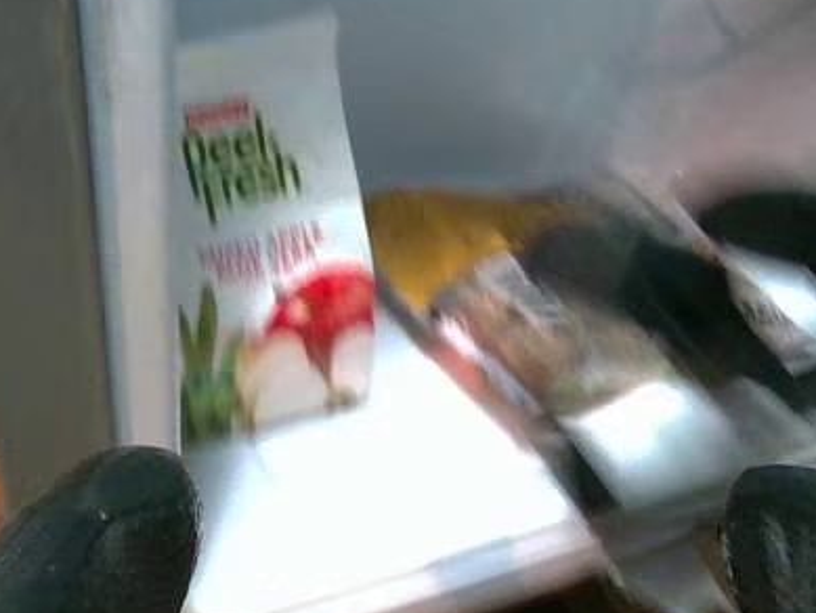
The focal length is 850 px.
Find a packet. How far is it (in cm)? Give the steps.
Location: (271, 267)
Edge pixels: (258, 29), (281, 419)
Span in pixels = sqrt((281 - 258)^2 + (419 - 29)^2) = 391 px
Physical span: about 11.4 cm
Distance from the camera = focal length * physical span / span in pixels = 850 * 11.4 / 391 = 24.8 cm
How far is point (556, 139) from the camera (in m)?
0.426
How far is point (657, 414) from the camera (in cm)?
30.6
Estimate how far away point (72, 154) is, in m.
0.120
